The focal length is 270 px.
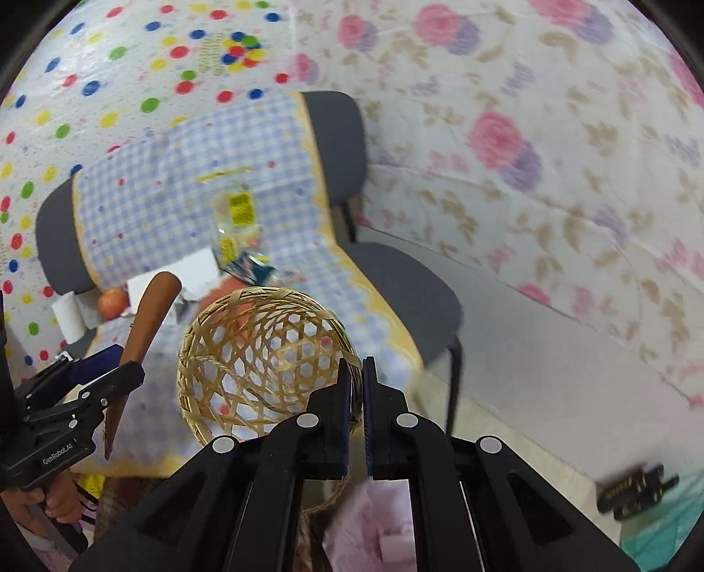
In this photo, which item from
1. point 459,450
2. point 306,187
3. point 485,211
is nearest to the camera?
point 459,450

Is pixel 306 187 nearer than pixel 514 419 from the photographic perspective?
Yes

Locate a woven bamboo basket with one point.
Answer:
(259, 365)

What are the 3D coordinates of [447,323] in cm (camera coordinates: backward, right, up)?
(-34.4, 12.3, -3.2)

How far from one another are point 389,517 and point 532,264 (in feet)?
1.753

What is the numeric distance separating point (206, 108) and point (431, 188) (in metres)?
0.642

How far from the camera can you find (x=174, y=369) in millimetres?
287

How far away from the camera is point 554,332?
43.4 cm

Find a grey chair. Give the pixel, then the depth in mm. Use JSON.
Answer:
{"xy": [395, 281], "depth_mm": 417}

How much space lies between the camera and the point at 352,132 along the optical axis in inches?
19.61

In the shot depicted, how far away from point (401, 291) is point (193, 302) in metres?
0.357

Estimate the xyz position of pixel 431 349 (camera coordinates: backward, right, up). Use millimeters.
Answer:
(-317, 93, -61)

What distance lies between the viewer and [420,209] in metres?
0.586

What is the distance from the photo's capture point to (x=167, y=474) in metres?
0.207

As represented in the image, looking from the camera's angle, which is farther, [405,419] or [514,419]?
[514,419]

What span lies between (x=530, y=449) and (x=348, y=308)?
0.668 metres

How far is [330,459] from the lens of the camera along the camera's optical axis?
2.59 inches

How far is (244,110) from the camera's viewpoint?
43.1cm

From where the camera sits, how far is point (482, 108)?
35.4 cm
